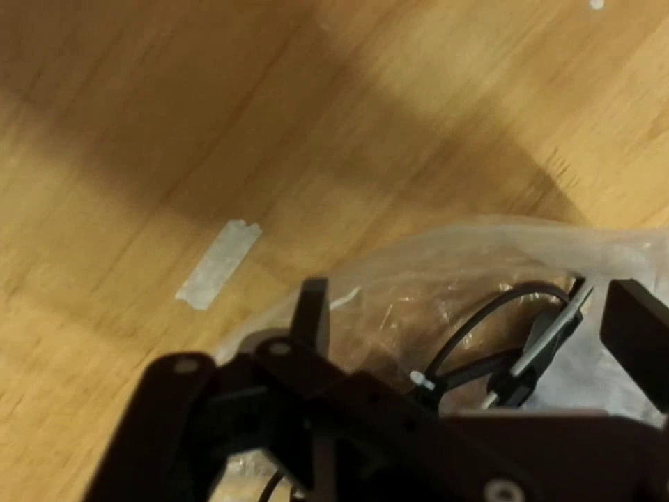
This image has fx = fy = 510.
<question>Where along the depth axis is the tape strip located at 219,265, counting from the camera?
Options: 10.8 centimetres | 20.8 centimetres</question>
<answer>20.8 centimetres</answer>
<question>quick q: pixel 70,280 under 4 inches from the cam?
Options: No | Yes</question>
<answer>No</answer>
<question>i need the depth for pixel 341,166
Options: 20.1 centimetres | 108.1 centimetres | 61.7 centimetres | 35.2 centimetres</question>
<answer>20.1 centimetres</answer>
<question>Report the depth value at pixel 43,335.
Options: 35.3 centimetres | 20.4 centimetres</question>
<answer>20.4 centimetres</answer>
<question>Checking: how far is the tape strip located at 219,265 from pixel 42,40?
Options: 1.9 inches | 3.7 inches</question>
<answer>3.7 inches</answer>
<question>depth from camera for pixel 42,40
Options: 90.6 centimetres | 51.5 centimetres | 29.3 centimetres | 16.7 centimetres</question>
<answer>16.7 centimetres</answer>
